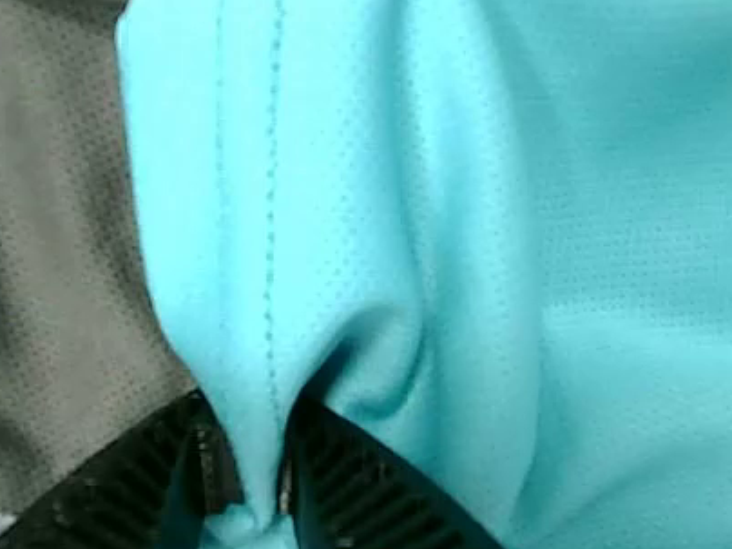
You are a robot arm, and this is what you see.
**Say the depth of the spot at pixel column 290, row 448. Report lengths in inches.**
about 4.5 in

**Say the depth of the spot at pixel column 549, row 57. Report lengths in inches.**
about 4.5 in

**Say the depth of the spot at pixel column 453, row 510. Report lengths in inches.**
about 3.9 in

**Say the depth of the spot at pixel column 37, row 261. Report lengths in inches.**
about 4.5 in

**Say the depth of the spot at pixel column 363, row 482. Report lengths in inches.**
about 4.1 in

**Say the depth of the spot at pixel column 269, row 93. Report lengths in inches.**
about 4.1 in

